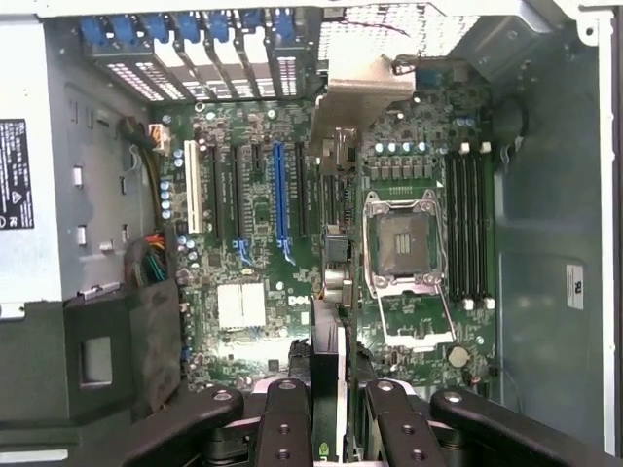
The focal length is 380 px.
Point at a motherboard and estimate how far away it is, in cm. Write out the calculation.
Position in the image: (247, 199)
Endpoints: (178, 243), (491, 227)
Apparent size = √((491 − 178)² + (243 − 227)²) = 313 px
Actual size ≈ 30.4 cm
Depth = focal length × actual size ÷ apparent size = 380 × 30.4 ÷ 313 = 36.9 cm
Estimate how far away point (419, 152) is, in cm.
36.8
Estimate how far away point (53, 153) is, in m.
0.224
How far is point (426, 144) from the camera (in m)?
0.371
